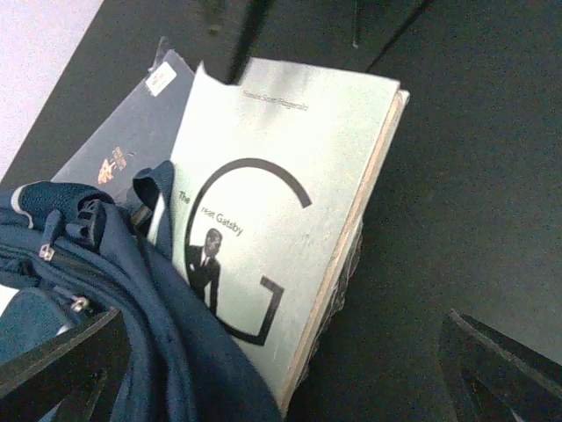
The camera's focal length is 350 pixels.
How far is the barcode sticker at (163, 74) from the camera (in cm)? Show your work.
True size ≈ 3.3 cm
Edge pixels: (149, 89), (171, 67)
Size in pixels = √((171 − 149)² + (89 − 67)²) = 31 px
Depth = focal length × true size / size in pixels = 350 × 3.3 / 31 = 37.3 cm
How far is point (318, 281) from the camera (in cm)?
17.3
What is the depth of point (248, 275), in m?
0.198
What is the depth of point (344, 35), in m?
0.284
